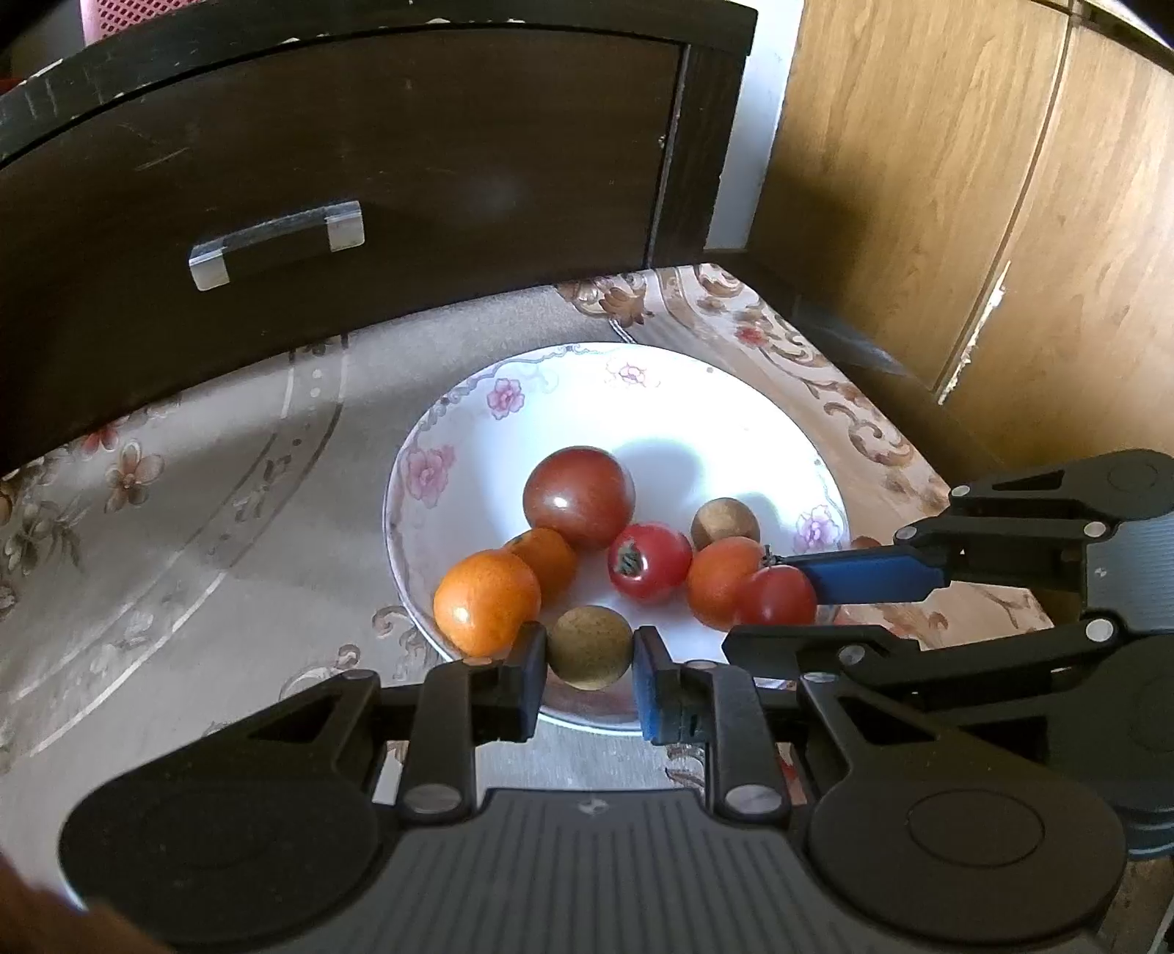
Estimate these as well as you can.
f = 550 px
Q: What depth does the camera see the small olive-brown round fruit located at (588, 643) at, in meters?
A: The small olive-brown round fruit located at (588, 643) sits about 0.148 meters away.
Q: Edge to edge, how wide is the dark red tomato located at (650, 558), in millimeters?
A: About 29 millimeters across.
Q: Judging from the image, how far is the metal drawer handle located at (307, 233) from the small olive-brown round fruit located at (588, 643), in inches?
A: Approximately 8.9 inches.
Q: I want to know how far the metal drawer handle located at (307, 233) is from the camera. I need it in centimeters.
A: 21.4 centimeters or so.
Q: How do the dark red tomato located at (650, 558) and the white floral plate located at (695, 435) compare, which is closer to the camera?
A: Closer: the dark red tomato
